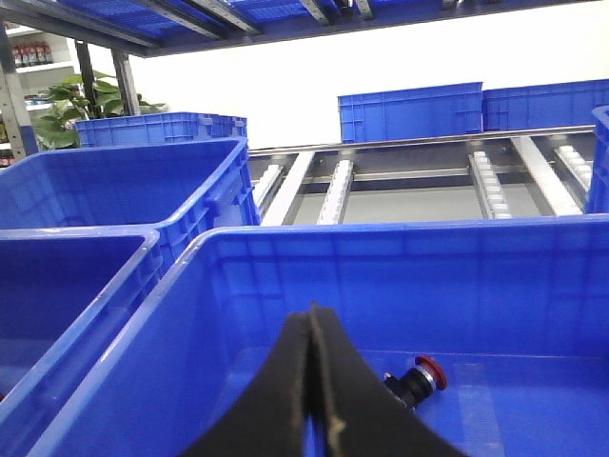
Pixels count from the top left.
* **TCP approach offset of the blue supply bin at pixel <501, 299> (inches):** 12.3
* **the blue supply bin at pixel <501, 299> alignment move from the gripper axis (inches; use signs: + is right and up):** +7.6, -6.7
